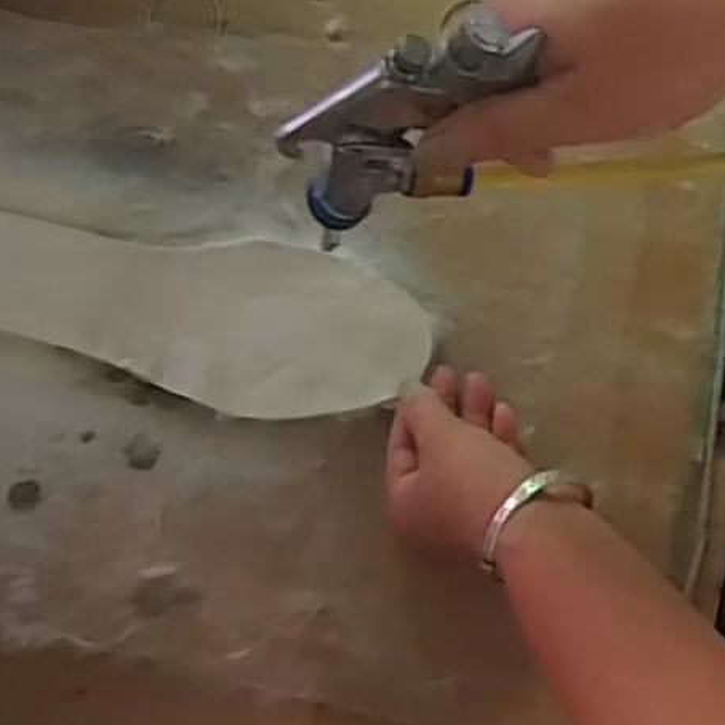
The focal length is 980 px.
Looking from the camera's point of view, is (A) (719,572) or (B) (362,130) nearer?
(B) (362,130)

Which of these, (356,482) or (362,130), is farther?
(356,482)

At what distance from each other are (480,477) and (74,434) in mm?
229

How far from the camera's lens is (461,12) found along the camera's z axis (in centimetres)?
59.3

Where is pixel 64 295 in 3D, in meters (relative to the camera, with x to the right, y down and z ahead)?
(-0.163, -0.037, 0.540)

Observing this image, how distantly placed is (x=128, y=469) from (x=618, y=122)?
0.331 m

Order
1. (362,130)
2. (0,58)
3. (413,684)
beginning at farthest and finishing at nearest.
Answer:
(0,58)
(413,684)
(362,130)

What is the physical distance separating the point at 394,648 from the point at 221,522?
11.3 centimetres

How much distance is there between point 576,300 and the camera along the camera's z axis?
0.546m

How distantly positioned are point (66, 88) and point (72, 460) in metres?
0.221

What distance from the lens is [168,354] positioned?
53.7cm

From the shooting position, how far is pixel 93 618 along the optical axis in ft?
1.695

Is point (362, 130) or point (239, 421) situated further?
point (239, 421)

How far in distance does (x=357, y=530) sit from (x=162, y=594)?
4.25 inches

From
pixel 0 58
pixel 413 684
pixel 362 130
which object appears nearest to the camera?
pixel 362 130

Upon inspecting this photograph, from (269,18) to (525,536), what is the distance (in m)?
0.369

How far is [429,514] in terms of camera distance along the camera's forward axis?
475 mm

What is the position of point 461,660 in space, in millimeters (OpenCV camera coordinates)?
(51, 153, 507)

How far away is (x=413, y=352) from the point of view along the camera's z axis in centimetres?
53.2

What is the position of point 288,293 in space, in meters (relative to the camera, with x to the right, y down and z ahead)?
(-0.040, -0.038, 0.539)

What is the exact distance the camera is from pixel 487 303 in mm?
548

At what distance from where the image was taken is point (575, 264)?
550mm

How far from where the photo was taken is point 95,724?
0.507 meters
